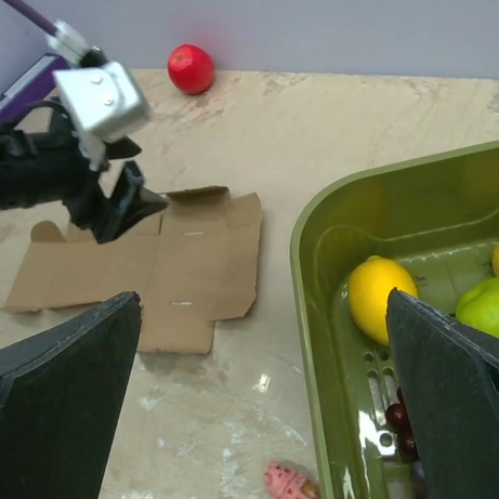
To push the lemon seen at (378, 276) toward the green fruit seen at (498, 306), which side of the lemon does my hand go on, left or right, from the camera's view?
left
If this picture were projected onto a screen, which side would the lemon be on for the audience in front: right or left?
right
